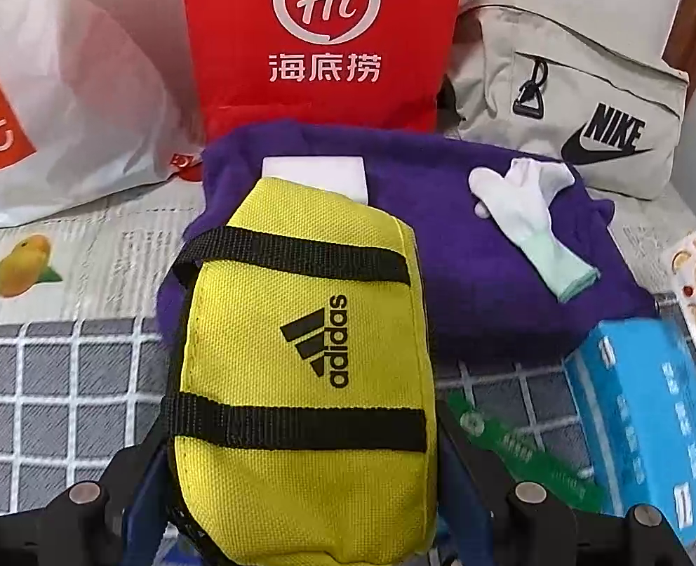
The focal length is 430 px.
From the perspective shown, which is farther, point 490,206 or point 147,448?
point 490,206

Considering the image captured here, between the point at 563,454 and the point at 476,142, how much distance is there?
0.288 m

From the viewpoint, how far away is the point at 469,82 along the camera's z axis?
1.291ft

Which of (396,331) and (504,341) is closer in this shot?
(396,331)

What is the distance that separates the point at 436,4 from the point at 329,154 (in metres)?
0.169

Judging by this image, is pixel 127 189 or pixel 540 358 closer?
pixel 540 358

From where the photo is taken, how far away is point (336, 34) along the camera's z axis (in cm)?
31.4

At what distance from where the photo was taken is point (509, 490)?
2.99 inches

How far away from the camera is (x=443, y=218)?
1.180 ft

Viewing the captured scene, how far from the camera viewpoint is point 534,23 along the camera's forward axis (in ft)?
1.125

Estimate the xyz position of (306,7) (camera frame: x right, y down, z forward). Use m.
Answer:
(-0.028, -0.219, 0.292)

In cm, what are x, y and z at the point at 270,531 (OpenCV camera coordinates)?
(-1.5, 5.2, 7.9)

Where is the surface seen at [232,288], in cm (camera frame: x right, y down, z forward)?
(-2.9, 0.1, 10.7)

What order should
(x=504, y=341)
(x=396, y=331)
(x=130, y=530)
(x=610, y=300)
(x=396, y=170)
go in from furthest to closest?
(x=396, y=170)
(x=610, y=300)
(x=504, y=341)
(x=396, y=331)
(x=130, y=530)

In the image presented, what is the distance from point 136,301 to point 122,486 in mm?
237

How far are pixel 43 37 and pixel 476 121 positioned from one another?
0.400 meters

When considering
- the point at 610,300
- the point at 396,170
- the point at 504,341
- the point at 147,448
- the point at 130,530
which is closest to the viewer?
the point at 130,530

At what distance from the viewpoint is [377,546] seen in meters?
0.083

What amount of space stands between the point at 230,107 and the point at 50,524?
371mm

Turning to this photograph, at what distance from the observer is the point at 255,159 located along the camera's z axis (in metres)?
0.352

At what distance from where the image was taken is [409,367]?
4.21 inches

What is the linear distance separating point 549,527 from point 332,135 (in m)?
0.362

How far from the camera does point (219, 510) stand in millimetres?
78
